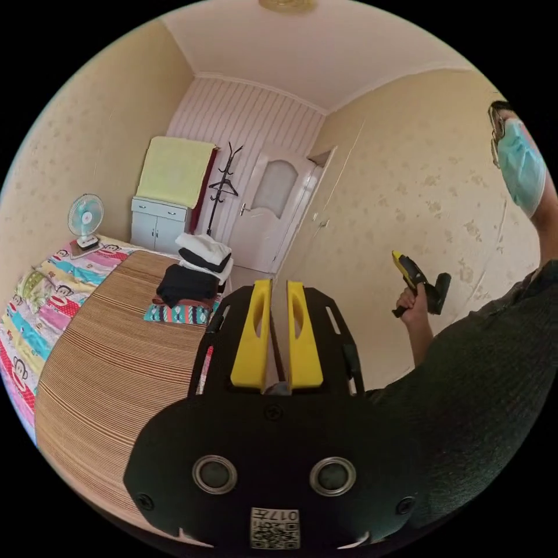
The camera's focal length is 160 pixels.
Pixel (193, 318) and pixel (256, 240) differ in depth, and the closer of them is pixel (193, 318).
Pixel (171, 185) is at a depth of 1.47 m.
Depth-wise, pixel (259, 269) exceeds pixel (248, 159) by 1.01 m.
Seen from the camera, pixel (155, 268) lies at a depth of 0.97 m.
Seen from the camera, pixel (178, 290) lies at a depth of 0.75 m.
